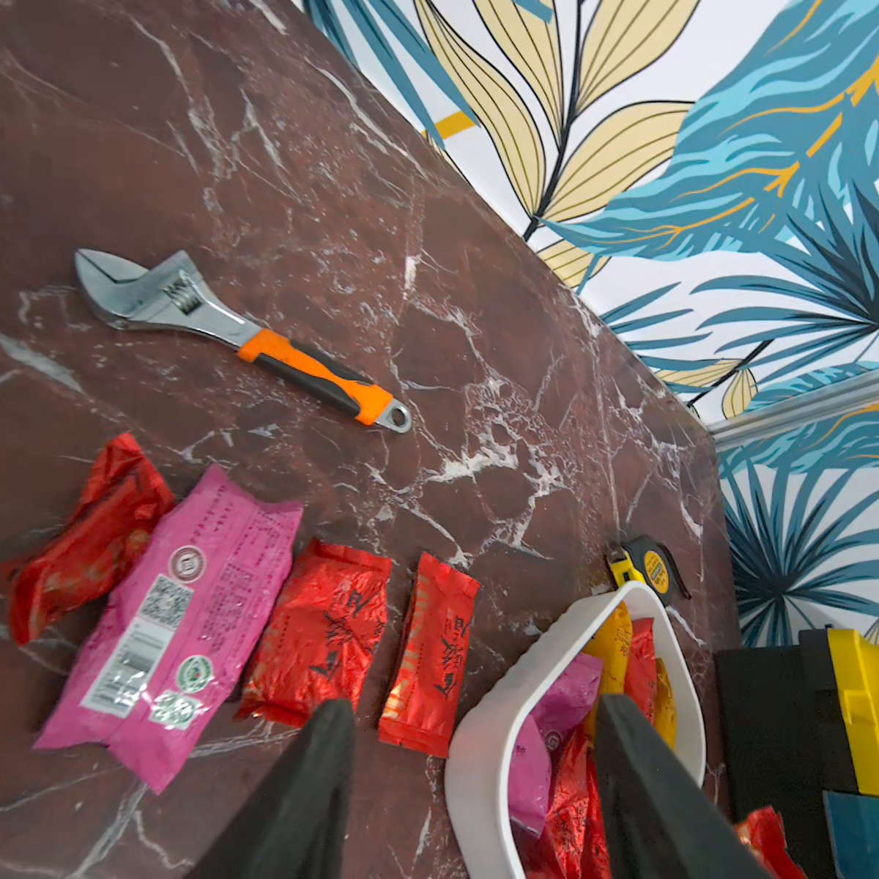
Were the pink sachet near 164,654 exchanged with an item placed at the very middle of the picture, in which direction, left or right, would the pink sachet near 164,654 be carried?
right
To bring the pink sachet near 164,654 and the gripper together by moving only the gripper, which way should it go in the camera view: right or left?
left
